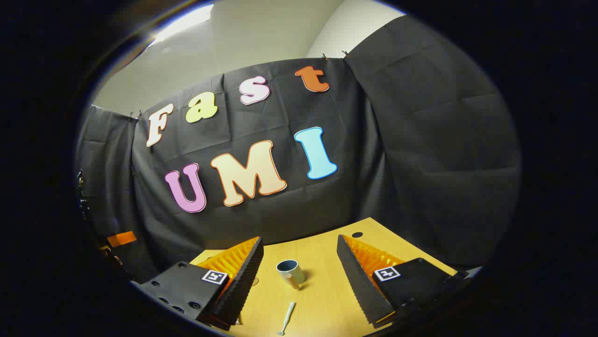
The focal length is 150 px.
### What is the depth value of the point at (318, 274) in cm? Number only.
44.0

### Work out how far the point at (334, 141) is from the camera's viewpoint. Measure in cm. Number only.
81.8

### camera-to-point at (321, 99) minus camera-to-point at (392, 244) in cm? Number only.
37.8

